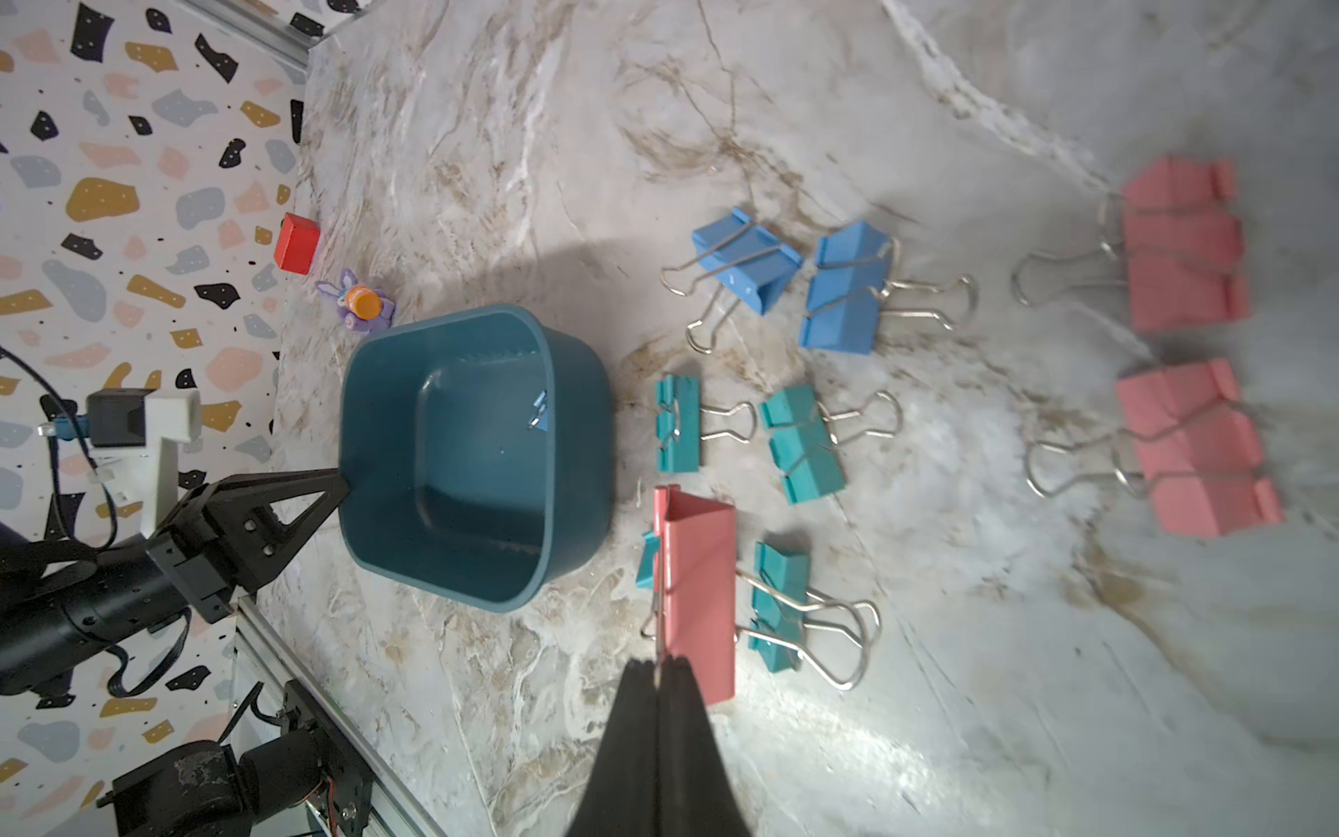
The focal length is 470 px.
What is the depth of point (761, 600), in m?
0.232
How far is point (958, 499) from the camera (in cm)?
19.8
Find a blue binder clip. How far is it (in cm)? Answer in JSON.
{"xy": [746, 257], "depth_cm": 23.3}
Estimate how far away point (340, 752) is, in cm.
47.5
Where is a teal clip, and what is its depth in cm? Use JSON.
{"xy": [681, 405], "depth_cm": 25.8}
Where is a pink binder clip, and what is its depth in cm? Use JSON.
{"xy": [1188, 428], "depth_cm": 14.9}
